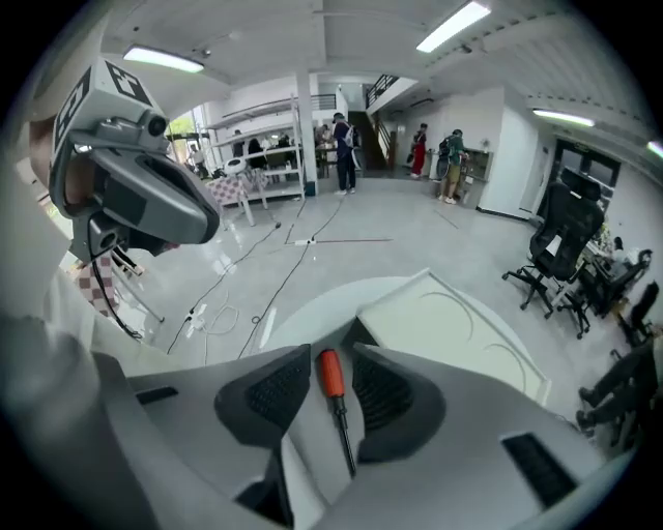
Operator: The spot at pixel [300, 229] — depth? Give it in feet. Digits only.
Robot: 6.2
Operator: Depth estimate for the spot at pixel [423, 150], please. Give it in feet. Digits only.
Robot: 9.3
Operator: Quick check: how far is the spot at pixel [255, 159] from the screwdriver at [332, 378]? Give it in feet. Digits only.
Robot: 12.2
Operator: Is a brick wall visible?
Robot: no
